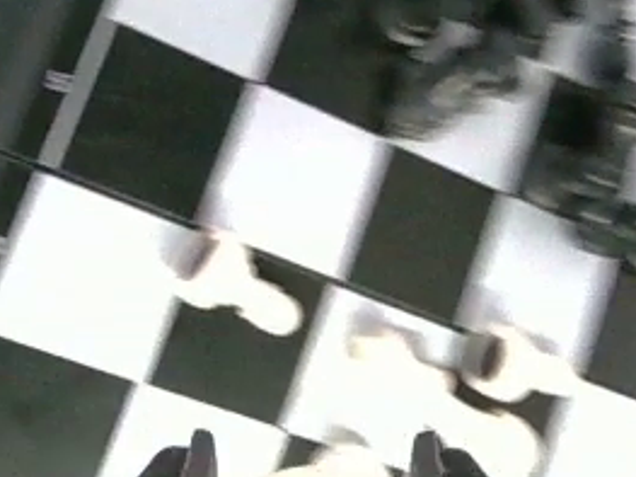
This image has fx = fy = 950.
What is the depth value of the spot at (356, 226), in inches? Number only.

8.0

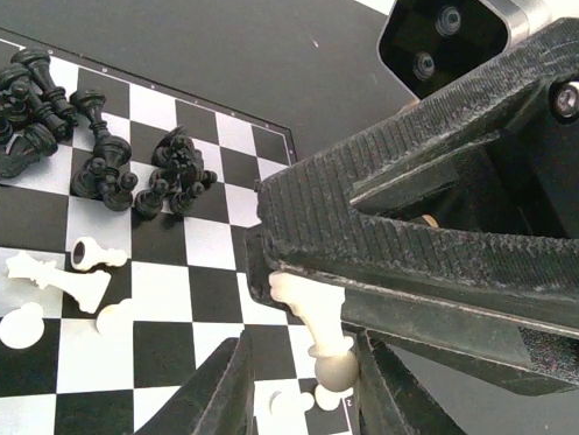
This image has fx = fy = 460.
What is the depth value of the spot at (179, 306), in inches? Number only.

9.4

